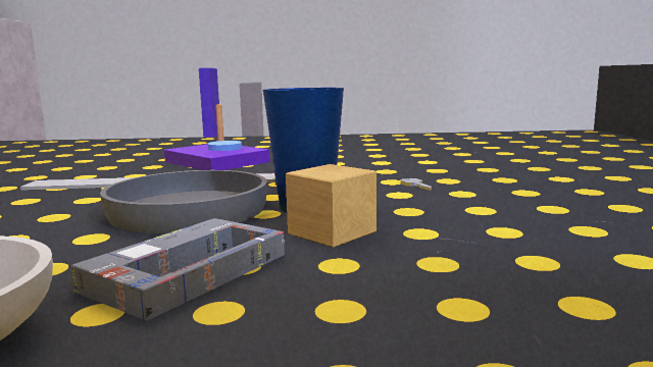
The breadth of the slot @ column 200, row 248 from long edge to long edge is 3.0 cm.
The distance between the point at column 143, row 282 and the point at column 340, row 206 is 13.4 cm.
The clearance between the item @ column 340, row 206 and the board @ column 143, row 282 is 3.0 cm.
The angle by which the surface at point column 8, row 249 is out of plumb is 5 deg.
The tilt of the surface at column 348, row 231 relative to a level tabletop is 90 deg.
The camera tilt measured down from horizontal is 12 deg.
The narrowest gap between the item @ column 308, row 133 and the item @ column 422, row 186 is 9.9 cm.
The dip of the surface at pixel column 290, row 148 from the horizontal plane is 84 deg.
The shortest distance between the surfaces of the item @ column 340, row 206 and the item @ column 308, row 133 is 1.9 cm.
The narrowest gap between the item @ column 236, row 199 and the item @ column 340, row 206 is 4.6 cm.
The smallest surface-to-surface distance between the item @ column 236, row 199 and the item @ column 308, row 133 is 0.8 cm.
